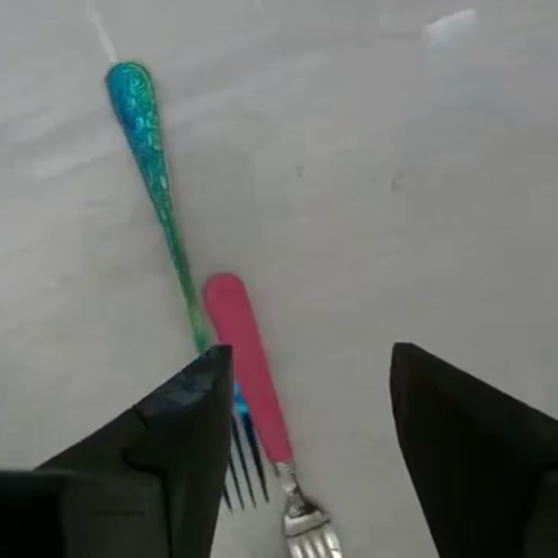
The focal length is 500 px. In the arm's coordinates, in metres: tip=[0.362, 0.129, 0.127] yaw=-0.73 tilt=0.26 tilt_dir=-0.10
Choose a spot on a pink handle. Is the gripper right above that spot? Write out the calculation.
Pink handle: pixel (227, 299)
Where the gripper would land: (225, 276)
Gap right in the image ≈ 0.000 m
Gap up in the image ≈ -0.011 m
Image right, in the arm's axes = (cos(yaw), sin(yaw)) = (cos(-0.73), sin(-0.73)) = (0.745, -0.667)
Image up, in the arm's axes = (-sin(yaw), cos(yaw)) = (0.667, 0.745)
Move = gap right × image right + gap up × image up = 0.000 × (0.745, -0.667) + (-0.011) × (0.667, 0.745) = (-0.007, -0.008) m
New position = tip + move = (0.362, 0.129) + (-0.007, -0.008) = (0.355, 0.121) m
Length of the move = √((-0.007)² + (-0.008)²) = 0.011 m
Lined up (within 0.02 m)? 0.011 < 0.02, so yes
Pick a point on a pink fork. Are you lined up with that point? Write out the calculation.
Pink fork: pixel (309, 532)
Where the gripper would land: (225, 276)
Gap right in the image ≈ 0.042 m
Gap up in the image ≈ -0.143 m
Image right, in the arm's axes = (cos(yaw), sin(yaw)) = (cos(-0.73), sin(-0.73)) = (0.745, -0.667)
Image up, in the arm's axes = (-sin(yaw), cos(yaw)) = (0.667, 0.745)
Move = gap right × image right + gap up × image up = 0.042 × (0.745, -0.667) + (-0.143) × (0.667, 0.745) = (-0.064, -0.135) m
New position = tip + move = (0.362, 0.129) + (-0.064, -0.135) = (0.298, -0.006) m
Length of the move = √((-0.064)² + (-0.135)²) = 0.149 m
Lined up (within 0.02 m)? 0.149 ≥ 0.02, so no
